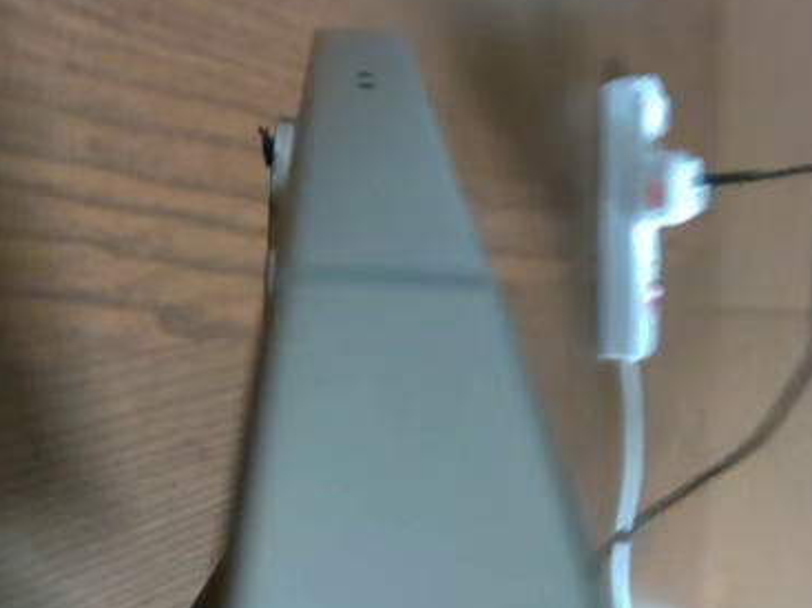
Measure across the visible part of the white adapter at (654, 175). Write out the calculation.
Real size ≈ 20.2 cm
Edges: (654, 78), (654, 346)
Size in pixels = 346 - 78 = 268 px
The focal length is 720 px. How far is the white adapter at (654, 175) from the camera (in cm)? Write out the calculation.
Distance = focal length × real size / size in pixels = 720 × 20.2 / 268 = 54.3 cm
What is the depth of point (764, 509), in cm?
86.1
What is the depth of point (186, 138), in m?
0.220
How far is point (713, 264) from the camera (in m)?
0.864
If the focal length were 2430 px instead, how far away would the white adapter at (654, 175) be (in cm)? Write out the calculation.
Distance = focal length × real size / size in pixels = 2430 × 20.2 / 268 = 183.2 cm
